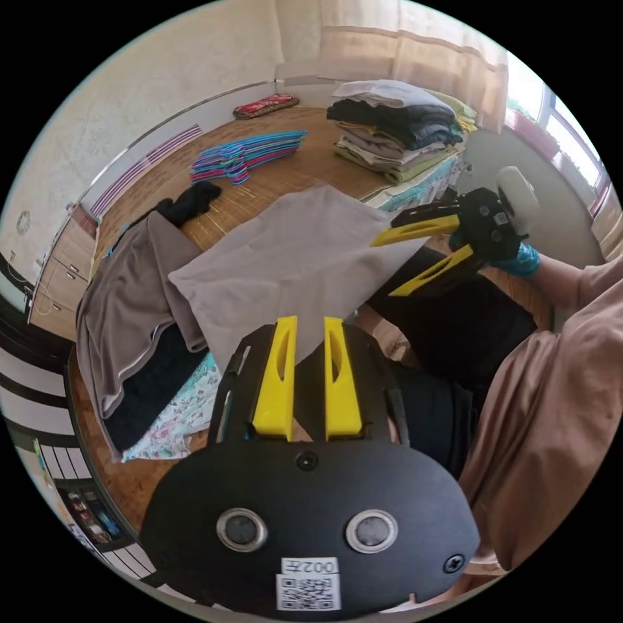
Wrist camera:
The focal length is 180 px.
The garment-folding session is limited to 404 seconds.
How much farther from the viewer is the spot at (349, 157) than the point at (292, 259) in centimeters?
Approximately 18.1 cm
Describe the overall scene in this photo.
A person holding grippers with yellow fingers is handling a pale gray piece of clothing over a bed. Other garments lie nearby, some folded in a stack and some loose. A curtained window lets in light at the upper right.
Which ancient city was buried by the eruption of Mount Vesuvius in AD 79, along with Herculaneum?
Pompeii was buried by that eruption.
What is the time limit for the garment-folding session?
404 seconds.
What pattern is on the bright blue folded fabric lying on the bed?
It has stripes in blue and other bright colors.
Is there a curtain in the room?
Yes, there is.
